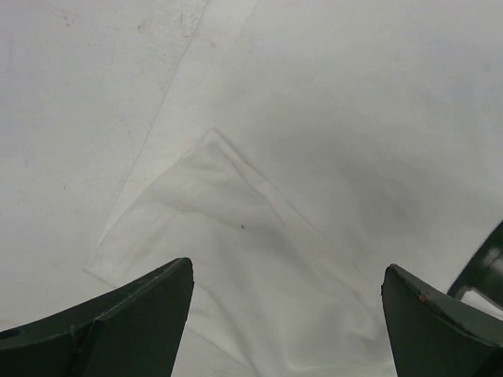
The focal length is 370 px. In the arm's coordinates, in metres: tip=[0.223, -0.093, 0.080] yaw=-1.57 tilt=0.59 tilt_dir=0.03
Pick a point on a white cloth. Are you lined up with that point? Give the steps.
White cloth: pixel (403, 120)
Going straight down, the gripper lands at: (294, 222)
Error right in the image ≈ 0.060 m
Error up in the image ≈ 0.058 m
Image right, in the arm's axes = (cos(yaw), sin(yaw)) = (cos(-1.57), sin(-1.57)) = (0.001, -1.000)
Image up, in the arm's axes = (-sin(yaw), cos(yaw)) = (1.000, 0.001)
Move = error right × image right + error up × image up = 0.060 × (0.001, -1.000) + 0.058 × (1.000, 0.001) = (0.058, -0.060) m
Goal = tip + move = (0.223, -0.093) + (0.058, -0.060) = (0.281, -0.153) m
Length of the move = √(0.058² + (-0.060)²) = 0.083 m
Lined up (within 0.02 m)? 0.083 ≥ 0.02, so no
